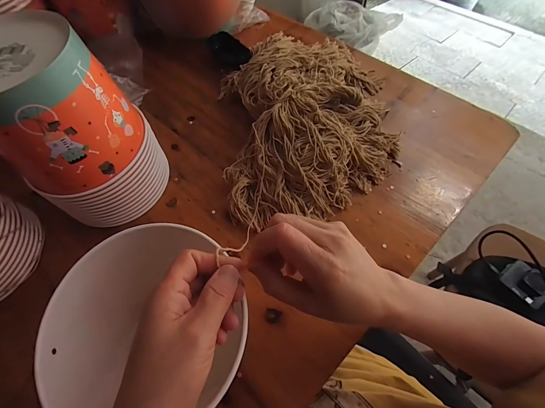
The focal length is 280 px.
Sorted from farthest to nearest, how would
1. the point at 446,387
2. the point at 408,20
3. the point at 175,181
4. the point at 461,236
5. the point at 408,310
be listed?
the point at 408,20 > the point at 461,236 > the point at 446,387 > the point at 175,181 > the point at 408,310

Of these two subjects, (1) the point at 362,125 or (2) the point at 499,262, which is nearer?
(1) the point at 362,125

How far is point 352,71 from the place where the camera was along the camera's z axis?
1.692 ft

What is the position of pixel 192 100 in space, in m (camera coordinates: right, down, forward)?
(-0.149, -0.192, 0.512)

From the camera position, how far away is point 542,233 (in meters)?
1.133

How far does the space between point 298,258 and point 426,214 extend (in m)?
0.274

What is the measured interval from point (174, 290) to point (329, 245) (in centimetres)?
11.3

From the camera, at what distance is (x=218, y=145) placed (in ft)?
1.520

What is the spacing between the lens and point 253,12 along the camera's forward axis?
601mm

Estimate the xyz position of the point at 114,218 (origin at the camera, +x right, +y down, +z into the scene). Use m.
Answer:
(-0.219, 0.019, 0.380)

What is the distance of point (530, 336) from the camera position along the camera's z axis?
0.283 metres

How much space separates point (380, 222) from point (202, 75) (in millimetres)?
417

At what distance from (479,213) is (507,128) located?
2.751ft

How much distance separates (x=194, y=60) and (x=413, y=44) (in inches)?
70.78

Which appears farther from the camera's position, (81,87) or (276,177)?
(276,177)

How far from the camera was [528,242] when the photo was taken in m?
0.674

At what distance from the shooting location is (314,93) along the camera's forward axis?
1.447ft

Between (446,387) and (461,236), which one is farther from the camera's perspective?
(461,236)

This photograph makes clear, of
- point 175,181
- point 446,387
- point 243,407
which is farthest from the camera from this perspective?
point 446,387

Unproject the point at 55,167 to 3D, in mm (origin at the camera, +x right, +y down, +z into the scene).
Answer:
(-229, -39, 284)

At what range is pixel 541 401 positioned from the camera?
0.247 m

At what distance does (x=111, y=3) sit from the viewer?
21.10 inches

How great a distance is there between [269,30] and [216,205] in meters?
0.453
